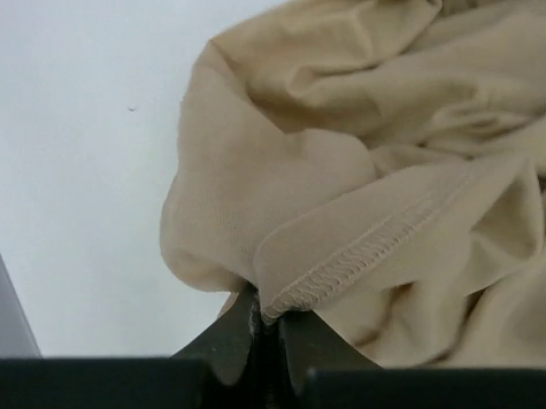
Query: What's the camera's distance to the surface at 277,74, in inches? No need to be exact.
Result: ~10 inches
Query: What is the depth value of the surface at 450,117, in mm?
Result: ~238 millimetres
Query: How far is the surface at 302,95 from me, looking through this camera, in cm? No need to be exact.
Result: ~25 centimetres
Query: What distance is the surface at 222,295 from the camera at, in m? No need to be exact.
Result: ~0.34 metres
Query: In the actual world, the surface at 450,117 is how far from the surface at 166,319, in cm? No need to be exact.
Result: ~26 centimetres
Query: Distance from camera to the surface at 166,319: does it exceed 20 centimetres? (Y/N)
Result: Y
